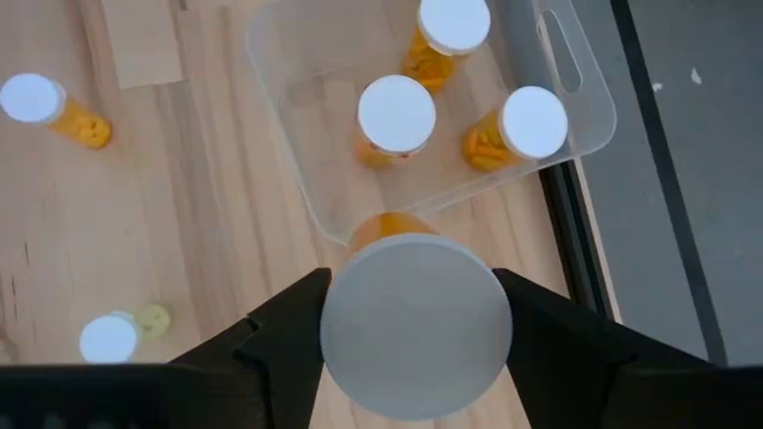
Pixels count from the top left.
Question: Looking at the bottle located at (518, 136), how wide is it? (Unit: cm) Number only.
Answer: 4.0

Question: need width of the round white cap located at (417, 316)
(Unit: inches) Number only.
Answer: 1.6

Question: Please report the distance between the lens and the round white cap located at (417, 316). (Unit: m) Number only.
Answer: 0.085

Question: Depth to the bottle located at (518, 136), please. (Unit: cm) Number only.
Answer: 23.3

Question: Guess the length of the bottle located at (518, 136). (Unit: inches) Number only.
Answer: 3.0

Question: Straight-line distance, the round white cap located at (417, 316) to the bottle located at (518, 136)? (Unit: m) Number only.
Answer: 0.180

